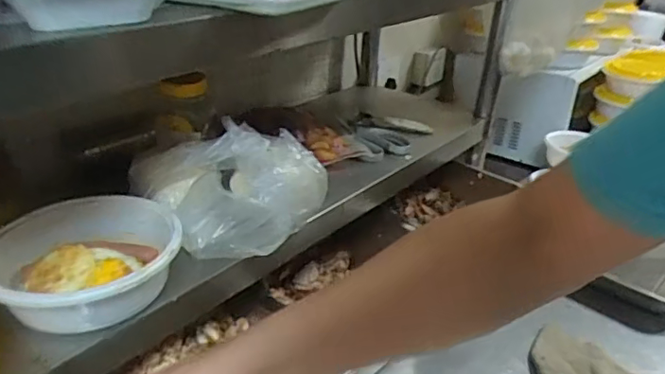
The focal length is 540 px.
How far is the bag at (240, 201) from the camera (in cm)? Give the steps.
Edges: (173, 146), (274, 252)
Actual size ≈ 15.8 cm
Apparent size = √((274 − 173)² + (252 − 146)²) = 146 px
Depth = focal length × actual size ÷ apparent size = 540 × 15.8 ÷ 146 = 58.4 cm
